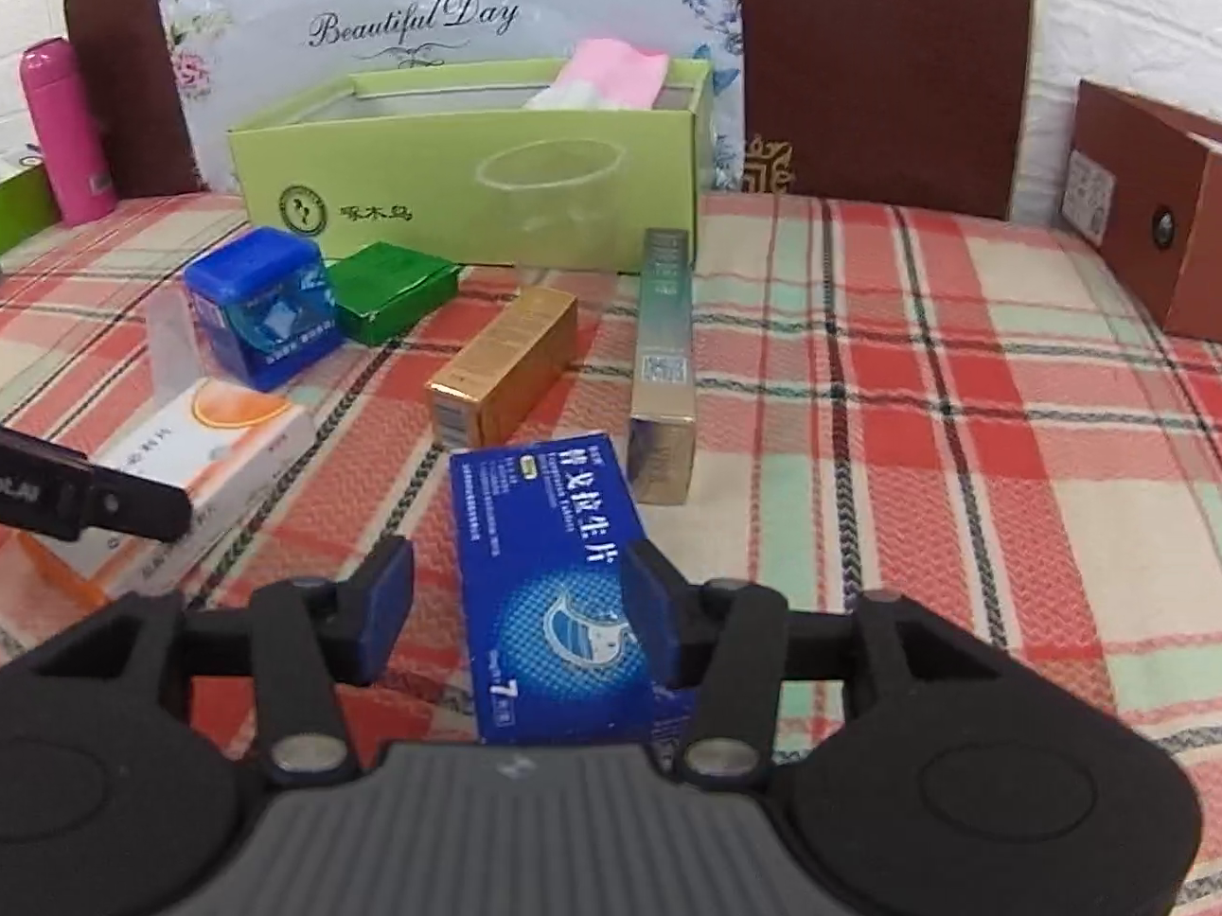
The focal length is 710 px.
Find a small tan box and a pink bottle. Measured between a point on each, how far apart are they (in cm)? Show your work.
Small tan box: pixel (504, 371), depth: about 25.8 cm
Pink bottle: pixel (51, 77), depth: about 52.7 cm
Difference in the image plane: about 52.8 cm
Depth difference = 52.7 - 25.8 = 26.9 cm
Distance = sqrt(difference in the image plane^2 + depth difference^2) = sqrt(52.8^2 + 26.9^2) = 59.3 cm
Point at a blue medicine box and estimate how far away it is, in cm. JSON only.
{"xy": [262, 298], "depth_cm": 29.6}
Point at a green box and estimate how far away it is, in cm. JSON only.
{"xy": [430, 158], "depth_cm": 36.1}
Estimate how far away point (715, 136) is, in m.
0.457
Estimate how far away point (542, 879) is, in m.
0.043
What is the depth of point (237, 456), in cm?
24.5
